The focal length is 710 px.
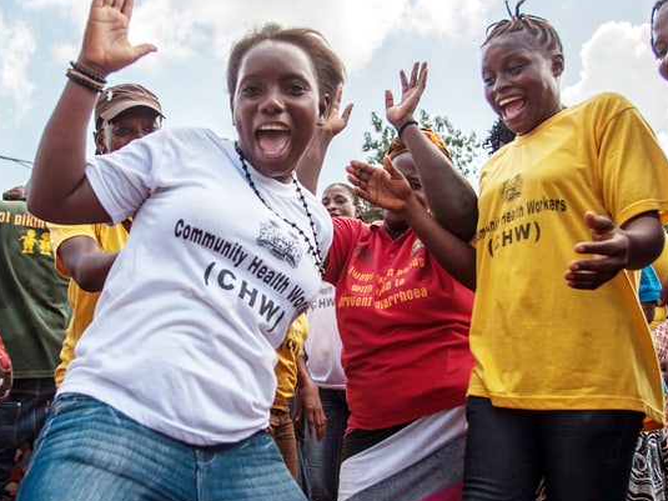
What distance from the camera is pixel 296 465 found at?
430 cm

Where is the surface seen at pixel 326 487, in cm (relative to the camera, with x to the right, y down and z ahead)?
(-5, 137, 406)

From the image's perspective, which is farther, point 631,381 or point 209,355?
point 631,381

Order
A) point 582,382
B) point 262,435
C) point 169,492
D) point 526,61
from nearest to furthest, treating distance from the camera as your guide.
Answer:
point 169,492 < point 262,435 < point 582,382 < point 526,61

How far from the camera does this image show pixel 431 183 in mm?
2811

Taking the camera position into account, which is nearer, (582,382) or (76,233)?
(582,382)

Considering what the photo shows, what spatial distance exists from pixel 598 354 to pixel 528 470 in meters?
0.44

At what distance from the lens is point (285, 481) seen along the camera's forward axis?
5.75 ft

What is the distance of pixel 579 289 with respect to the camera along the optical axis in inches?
83.9

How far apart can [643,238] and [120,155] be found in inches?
58.7

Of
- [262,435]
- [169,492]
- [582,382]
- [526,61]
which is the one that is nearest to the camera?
[169,492]

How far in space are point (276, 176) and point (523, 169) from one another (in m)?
0.97

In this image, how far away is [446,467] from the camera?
271cm

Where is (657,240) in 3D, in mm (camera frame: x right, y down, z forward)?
(950, -28, 2182)

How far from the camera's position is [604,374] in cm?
228

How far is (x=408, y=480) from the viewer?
8.89 ft

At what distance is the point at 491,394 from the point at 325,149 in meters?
1.07

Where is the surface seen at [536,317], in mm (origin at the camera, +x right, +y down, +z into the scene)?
(657, 222, 2374)

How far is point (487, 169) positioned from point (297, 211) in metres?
1.11

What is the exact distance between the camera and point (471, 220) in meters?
2.82

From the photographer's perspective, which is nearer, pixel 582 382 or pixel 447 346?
pixel 582 382

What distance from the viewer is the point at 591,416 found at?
7.36ft

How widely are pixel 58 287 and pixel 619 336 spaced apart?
9.90ft
